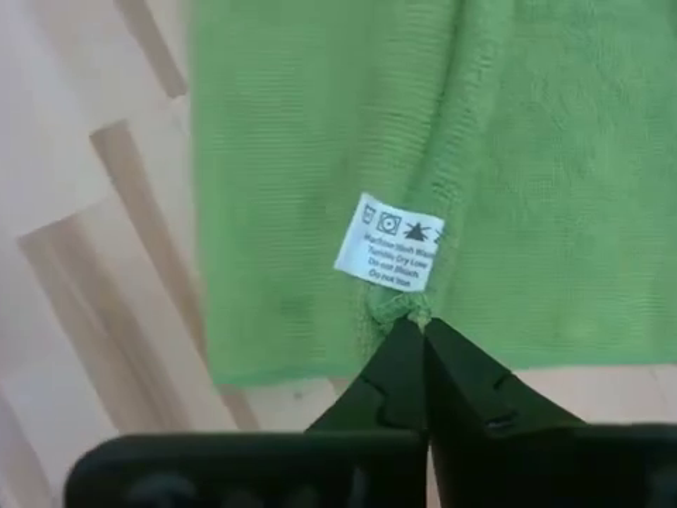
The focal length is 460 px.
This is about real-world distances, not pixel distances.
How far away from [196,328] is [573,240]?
165 mm

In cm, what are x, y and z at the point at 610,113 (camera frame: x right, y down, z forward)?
(11.9, -6.2, 19.3)

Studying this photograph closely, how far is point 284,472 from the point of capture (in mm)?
36

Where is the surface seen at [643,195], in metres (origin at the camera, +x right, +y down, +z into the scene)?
(0.137, -0.026, 0.196)

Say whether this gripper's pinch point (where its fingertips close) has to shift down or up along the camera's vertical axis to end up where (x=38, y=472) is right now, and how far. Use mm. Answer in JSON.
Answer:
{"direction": "down", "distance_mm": 69}

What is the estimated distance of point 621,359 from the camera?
19.9 cm

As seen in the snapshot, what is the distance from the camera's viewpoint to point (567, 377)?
19.8 cm

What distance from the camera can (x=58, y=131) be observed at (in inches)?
7.52

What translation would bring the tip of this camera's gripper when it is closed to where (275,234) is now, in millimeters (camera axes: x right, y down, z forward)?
(-44, -27, 83)

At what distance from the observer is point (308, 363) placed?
0.631 ft

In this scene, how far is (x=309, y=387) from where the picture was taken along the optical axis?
19.6 cm

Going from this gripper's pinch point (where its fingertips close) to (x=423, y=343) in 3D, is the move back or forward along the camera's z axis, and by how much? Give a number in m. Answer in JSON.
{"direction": "back", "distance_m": 0.020}

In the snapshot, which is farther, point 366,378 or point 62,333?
point 62,333

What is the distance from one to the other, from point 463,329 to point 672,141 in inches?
5.03

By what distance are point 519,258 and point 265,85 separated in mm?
129

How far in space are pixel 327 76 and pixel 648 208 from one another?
0.153m

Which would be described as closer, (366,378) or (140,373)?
(366,378)

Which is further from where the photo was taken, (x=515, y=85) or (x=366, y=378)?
(x=515, y=85)

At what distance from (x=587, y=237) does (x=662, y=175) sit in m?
0.046

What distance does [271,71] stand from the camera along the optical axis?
189mm

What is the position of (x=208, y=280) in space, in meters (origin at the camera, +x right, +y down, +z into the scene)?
(-0.053, 0.011, 0.193)

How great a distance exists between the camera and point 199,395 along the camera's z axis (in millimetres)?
195

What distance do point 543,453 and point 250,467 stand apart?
1.12 inches

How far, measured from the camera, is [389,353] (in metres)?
0.083

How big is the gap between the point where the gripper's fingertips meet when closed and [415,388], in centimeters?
3.9
